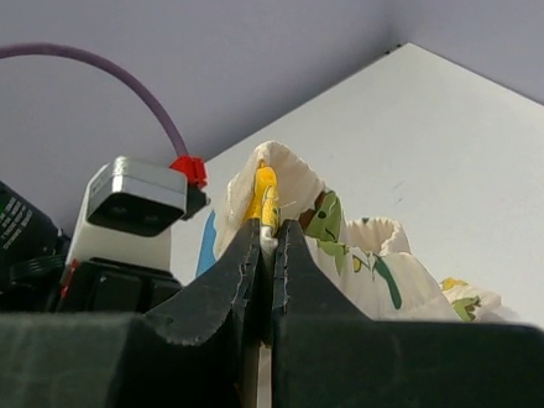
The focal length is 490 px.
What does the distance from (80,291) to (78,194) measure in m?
0.598

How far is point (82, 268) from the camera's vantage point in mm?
251

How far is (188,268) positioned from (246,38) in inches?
15.09

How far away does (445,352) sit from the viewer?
32mm

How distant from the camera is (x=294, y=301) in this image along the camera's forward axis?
0.085 m

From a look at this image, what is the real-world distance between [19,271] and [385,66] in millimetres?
727

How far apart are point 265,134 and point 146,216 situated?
59.0 centimetres

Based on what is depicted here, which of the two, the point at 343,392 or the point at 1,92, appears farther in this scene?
the point at 1,92

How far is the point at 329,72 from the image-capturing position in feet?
2.955

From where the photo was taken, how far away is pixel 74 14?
0.650 metres

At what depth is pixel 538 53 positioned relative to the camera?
0.622 m

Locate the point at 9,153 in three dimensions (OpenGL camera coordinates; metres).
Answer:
(-0.386, 0.074, -0.717)

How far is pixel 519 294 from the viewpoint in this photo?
50.6 centimetres

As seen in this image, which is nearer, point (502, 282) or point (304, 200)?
point (304, 200)

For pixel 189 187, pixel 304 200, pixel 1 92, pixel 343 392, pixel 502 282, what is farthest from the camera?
pixel 1 92

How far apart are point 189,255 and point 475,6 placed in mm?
551

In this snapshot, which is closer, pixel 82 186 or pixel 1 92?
pixel 1 92

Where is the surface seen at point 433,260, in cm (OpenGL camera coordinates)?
(19.0, -6.6, -56.8)

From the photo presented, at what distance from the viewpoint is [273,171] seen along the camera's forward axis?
0.141m

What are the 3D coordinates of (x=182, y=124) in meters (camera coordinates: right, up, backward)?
(-0.152, 0.136, -0.820)

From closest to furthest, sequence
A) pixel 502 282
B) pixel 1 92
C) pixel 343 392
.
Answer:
pixel 343 392, pixel 502 282, pixel 1 92

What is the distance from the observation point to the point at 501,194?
0.594m

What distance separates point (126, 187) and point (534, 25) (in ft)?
1.951
